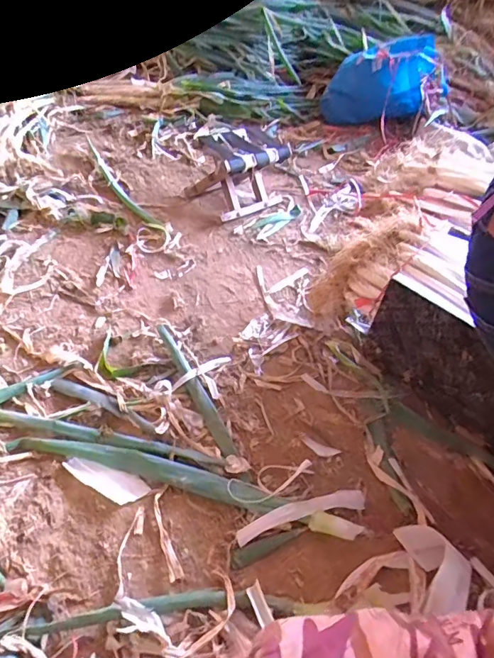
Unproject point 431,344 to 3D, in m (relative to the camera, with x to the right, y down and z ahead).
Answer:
(0.337, 0.029, 0.848)

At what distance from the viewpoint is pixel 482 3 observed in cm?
190.6

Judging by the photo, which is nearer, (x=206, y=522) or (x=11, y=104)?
(x=206, y=522)

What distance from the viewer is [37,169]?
1.37m

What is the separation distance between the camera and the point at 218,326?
3.496ft

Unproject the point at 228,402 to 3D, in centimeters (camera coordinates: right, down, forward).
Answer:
(-3.8, 14.7, 92.5)

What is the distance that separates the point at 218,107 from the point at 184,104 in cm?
12.2

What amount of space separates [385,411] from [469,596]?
339mm

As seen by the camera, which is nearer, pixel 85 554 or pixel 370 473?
pixel 85 554

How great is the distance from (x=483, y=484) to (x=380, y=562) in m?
0.26

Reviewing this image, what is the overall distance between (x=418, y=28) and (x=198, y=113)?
95.1 cm

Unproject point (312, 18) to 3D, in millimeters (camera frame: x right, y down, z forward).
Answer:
(271, -1283, 1911)

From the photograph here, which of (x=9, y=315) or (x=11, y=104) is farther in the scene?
(x=11, y=104)

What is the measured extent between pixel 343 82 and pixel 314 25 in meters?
0.45

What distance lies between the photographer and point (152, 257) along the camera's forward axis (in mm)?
1197

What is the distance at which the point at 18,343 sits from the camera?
98.4 cm

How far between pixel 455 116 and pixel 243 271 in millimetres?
1124

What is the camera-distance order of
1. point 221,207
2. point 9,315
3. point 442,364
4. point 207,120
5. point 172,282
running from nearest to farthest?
point 442,364 < point 9,315 < point 172,282 < point 221,207 < point 207,120

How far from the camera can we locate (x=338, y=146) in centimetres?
164.3

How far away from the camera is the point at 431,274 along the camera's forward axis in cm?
84.9

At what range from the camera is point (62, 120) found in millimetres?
1588

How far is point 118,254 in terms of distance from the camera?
1195mm

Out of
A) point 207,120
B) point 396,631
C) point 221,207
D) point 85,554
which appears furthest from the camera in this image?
point 207,120
